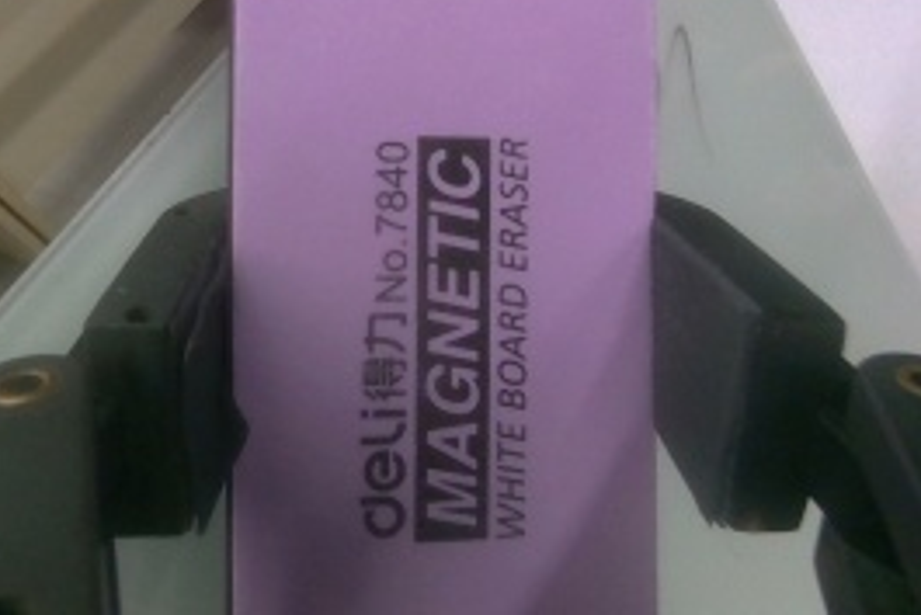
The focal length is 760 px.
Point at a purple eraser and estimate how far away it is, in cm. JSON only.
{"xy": [443, 175], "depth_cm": 8.8}
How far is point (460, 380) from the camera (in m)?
0.088
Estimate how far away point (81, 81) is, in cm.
153.1
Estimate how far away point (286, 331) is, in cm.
8.6
